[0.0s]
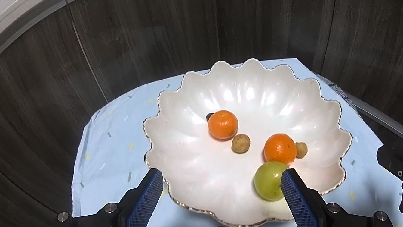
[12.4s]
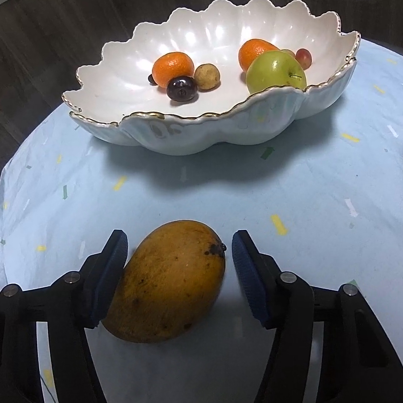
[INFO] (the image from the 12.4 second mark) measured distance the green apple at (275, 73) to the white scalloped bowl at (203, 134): 3 in.
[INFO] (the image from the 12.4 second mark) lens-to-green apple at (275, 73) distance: 5 in.
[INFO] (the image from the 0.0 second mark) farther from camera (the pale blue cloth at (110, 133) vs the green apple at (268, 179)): The pale blue cloth.
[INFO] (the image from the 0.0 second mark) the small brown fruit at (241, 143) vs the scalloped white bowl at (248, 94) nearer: The small brown fruit.
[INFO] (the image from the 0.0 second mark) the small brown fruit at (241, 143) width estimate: 1 in.
